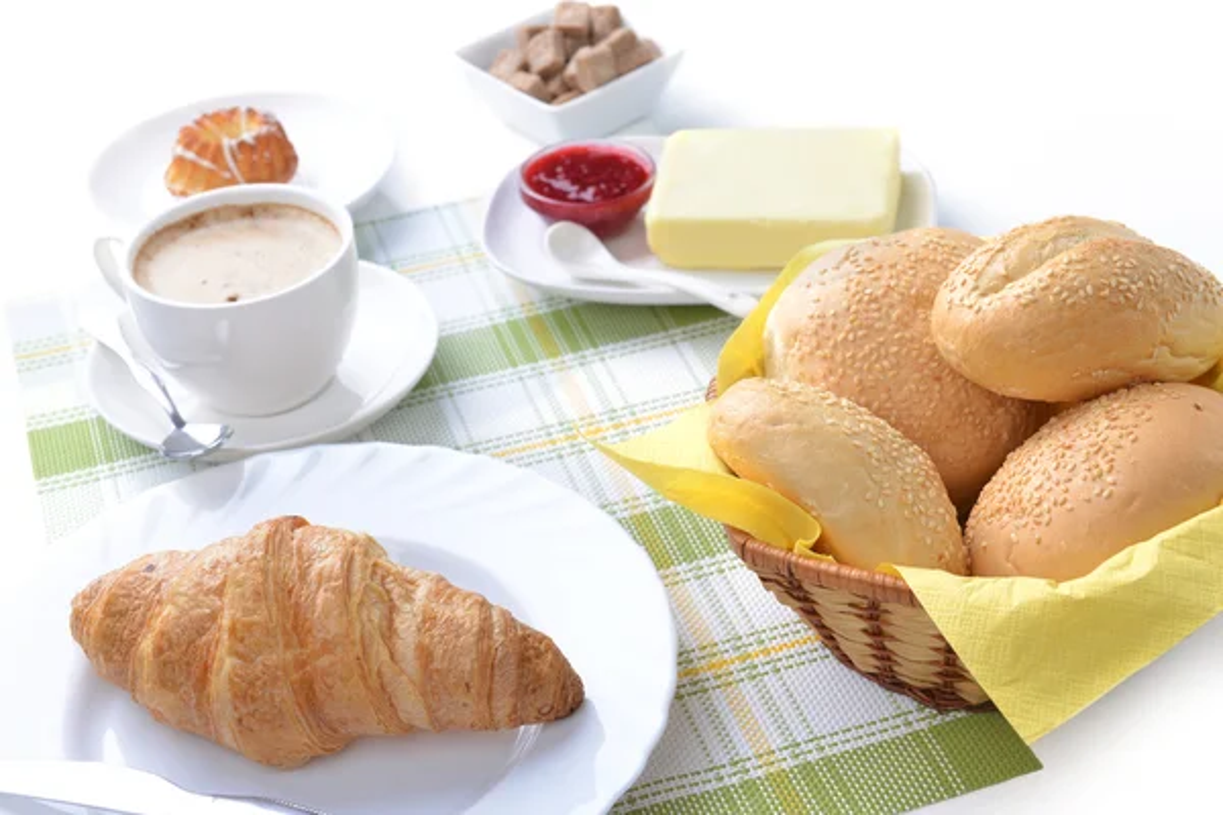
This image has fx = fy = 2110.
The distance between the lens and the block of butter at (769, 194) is 87.6 cm.
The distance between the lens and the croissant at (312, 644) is 63.7 cm.
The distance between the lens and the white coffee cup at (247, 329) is 77.4 cm.
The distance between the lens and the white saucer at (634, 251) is 90.6 cm.
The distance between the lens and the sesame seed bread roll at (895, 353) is 67.7 cm.
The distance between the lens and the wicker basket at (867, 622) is 62.2 cm.
